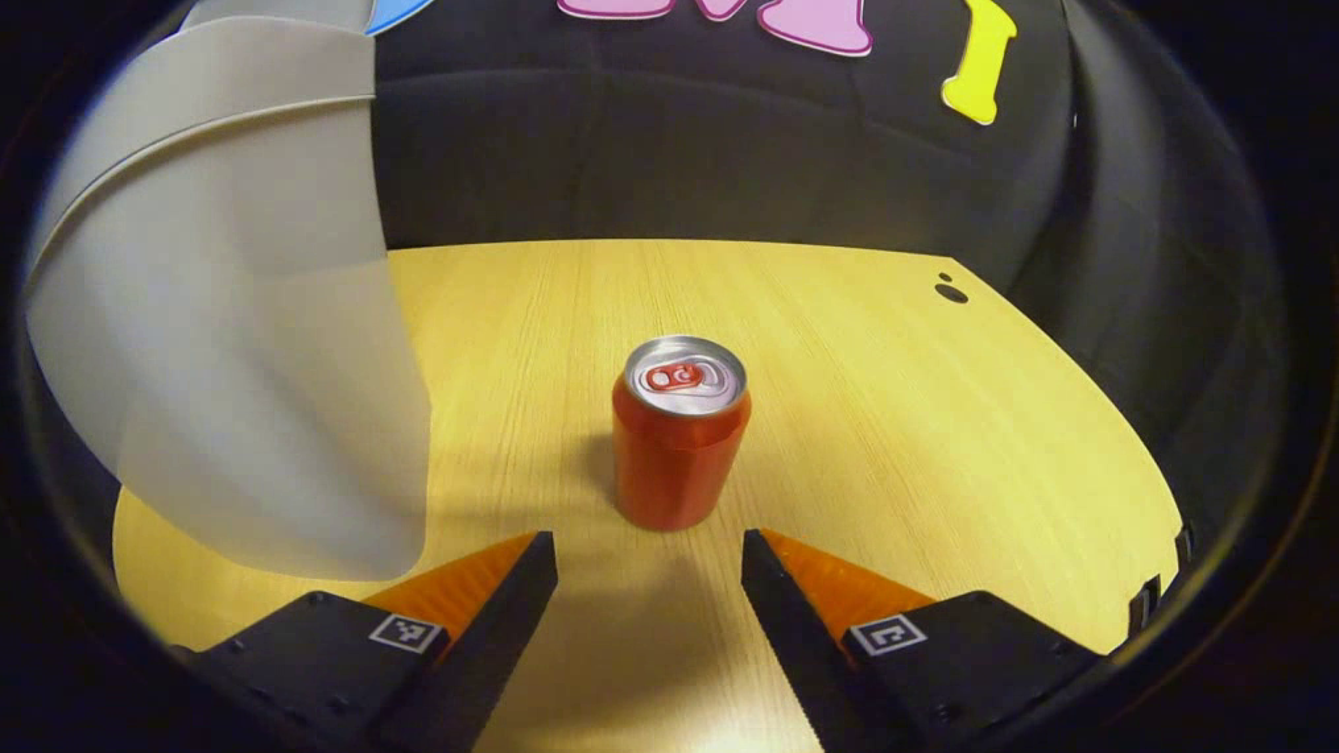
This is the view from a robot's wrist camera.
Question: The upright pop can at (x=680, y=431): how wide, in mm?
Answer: 60

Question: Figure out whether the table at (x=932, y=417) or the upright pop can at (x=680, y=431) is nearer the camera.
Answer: upright pop can

